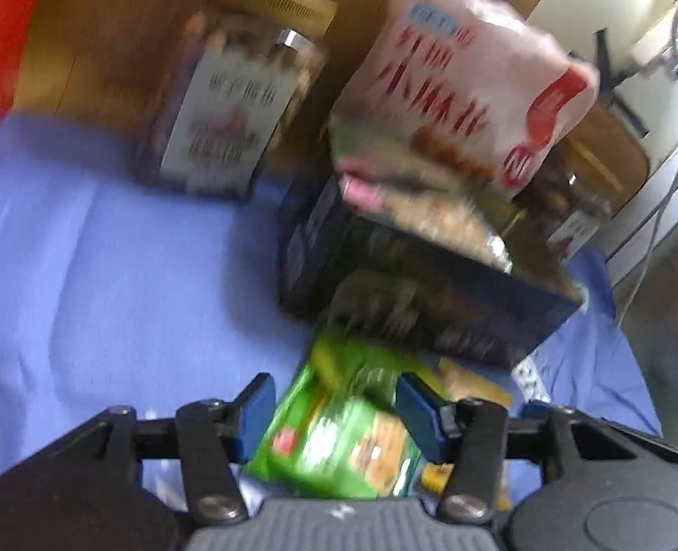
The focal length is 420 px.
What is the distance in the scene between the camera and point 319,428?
18.0 cm

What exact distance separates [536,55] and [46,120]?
392 mm

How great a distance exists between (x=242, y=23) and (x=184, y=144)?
0.09 metres

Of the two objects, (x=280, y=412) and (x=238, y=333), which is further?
(x=238, y=333)

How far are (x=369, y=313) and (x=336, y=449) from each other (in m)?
0.09

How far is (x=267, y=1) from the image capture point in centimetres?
20.2

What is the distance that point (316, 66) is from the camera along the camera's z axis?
0.819ft

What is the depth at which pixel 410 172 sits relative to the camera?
0.956 ft

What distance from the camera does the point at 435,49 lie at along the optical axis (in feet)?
0.89

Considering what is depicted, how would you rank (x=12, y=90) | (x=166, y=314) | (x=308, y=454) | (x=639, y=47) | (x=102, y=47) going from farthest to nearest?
(x=639, y=47) > (x=102, y=47) > (x=12, y=90) > (x=166, y=314) > (x=308, y=454)

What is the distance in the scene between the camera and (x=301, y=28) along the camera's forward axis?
0.23 meters

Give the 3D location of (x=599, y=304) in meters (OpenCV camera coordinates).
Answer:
(0.375, 0.040, 0.517)

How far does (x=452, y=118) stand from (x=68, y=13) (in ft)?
1.04

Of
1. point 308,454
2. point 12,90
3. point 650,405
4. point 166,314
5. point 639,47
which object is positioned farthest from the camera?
point 650,405

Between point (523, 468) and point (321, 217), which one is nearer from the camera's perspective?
point (321, 217)

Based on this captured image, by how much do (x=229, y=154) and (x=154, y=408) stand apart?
6.76 inches

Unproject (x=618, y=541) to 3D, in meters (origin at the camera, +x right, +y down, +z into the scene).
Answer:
(0.042, 0.040, 0.043)

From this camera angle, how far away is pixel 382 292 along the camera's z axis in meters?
0.23

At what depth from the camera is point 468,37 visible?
0.27m

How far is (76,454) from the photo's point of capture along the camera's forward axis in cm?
6.9

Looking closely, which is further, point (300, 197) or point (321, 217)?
point (300, 197)

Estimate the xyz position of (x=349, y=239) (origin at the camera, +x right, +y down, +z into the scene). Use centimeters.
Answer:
(0.5, -1.8, 20.9)

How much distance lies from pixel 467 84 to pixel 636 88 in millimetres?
329
